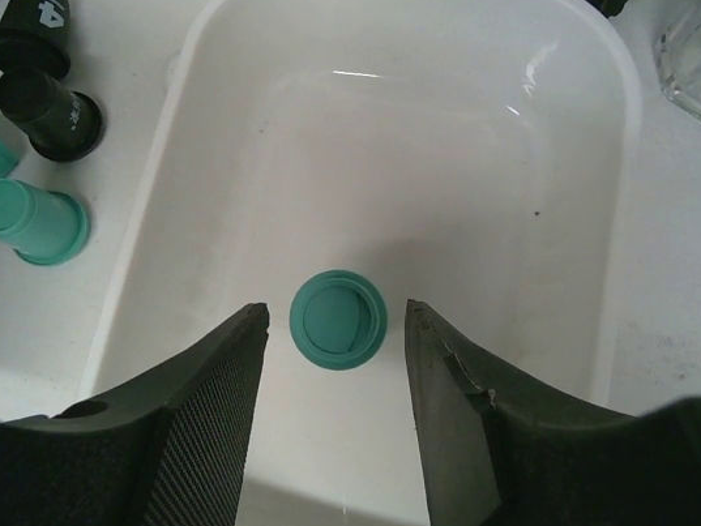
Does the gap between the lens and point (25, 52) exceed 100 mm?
yes
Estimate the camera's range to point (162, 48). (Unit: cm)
about 25.9 cm
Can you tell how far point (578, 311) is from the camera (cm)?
about 18.2 cm
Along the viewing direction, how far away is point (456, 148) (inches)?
about 9.4 in
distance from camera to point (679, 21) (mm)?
about 222 mm
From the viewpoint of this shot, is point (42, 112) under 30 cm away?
yes
